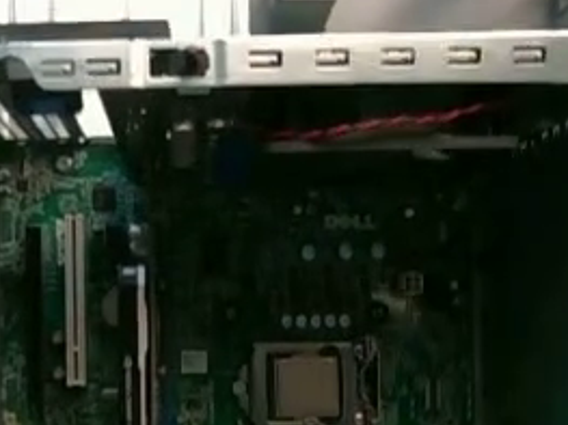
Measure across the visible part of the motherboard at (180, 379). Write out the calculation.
True size ≈ 24.2 cm
Opposite edges: (1, 382), (474, 376)
Size in the image = √((474 - 1)² + (382 - 376)²) = 473 px
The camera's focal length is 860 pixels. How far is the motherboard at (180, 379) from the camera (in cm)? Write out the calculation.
Distance = focal length × true size / size in the image = 860 × 24.2 / 473 = 44.0 cm
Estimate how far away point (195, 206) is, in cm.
43.6
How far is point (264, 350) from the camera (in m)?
0.433
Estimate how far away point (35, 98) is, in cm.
29.8
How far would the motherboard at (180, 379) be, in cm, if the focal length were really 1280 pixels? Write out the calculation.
Distance = focal length × true size / size in the image = 1280 × 24.2 / 473 = 65.5 cm
